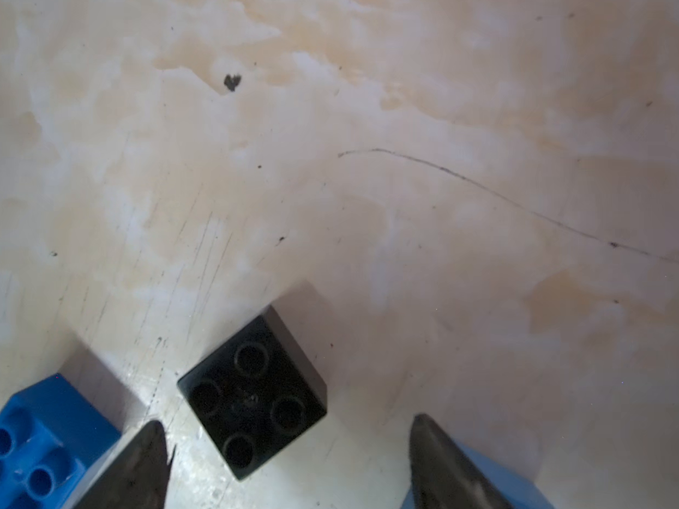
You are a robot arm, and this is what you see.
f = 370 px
Is 2 inches more than the distance from the fingertips to the blue brick @ column 49, row 436? (yes/no) Answer: No.
